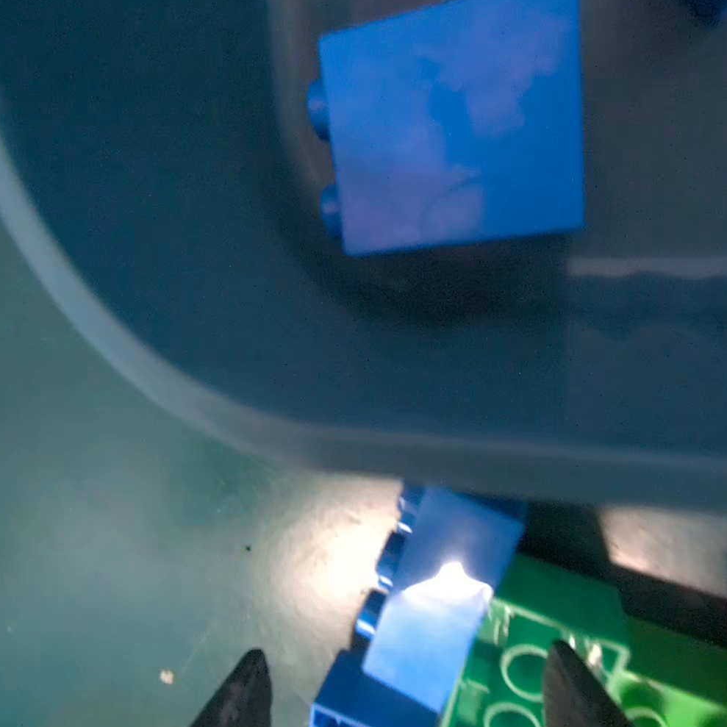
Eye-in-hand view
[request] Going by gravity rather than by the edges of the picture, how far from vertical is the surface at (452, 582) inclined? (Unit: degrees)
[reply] About 87 deg
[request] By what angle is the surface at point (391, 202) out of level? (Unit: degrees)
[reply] About 1 deg
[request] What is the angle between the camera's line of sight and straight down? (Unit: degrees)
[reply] About 24 deg
